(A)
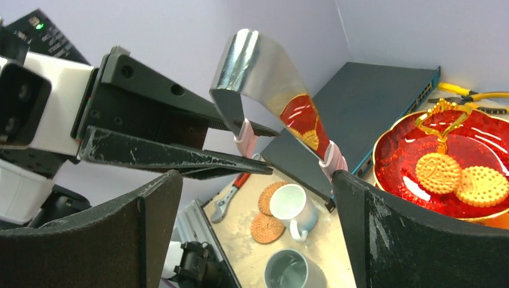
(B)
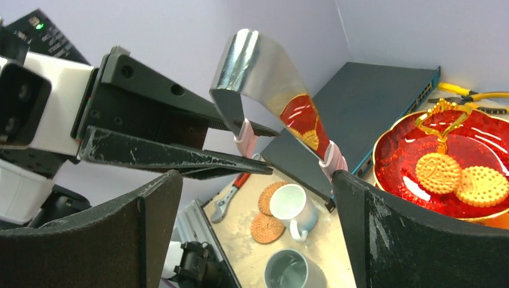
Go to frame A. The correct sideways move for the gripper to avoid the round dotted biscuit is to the left.
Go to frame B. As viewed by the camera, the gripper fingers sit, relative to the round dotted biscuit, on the left.
